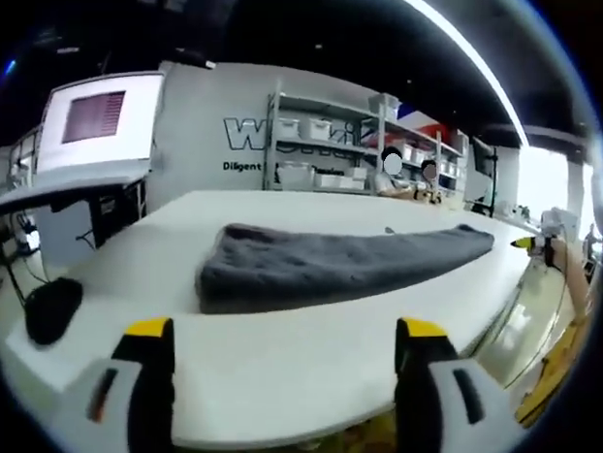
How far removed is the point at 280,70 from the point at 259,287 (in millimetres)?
3285

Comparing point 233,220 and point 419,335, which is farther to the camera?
point 233,220

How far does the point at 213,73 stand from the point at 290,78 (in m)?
1.144

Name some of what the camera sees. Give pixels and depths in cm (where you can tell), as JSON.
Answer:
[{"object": "monitor", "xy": [93, 116]}, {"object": "dark grey towel", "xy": [328, 267], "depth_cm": 21.5}, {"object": "white table", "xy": [279, 354], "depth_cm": 12.8}]

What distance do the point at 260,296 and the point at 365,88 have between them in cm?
394.4

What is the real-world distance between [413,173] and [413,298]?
4.278 metres

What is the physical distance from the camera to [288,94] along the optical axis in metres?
2.021

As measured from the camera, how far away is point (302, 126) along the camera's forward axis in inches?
89.19

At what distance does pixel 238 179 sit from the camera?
8.772 feet

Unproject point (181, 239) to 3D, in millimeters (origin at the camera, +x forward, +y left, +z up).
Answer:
(331, 222, -23)

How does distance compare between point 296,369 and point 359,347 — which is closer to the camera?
point 296,369

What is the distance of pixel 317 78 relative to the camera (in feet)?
8.542

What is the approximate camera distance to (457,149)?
12.245 ft

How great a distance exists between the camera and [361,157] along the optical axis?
3.115m

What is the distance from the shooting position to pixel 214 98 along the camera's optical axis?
7.226 feet

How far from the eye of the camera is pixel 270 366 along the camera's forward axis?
0.116 meters

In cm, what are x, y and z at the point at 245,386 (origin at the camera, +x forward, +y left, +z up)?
(9.5, 3.4, -10.1)

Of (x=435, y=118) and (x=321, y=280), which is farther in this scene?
(x=435, y=118)
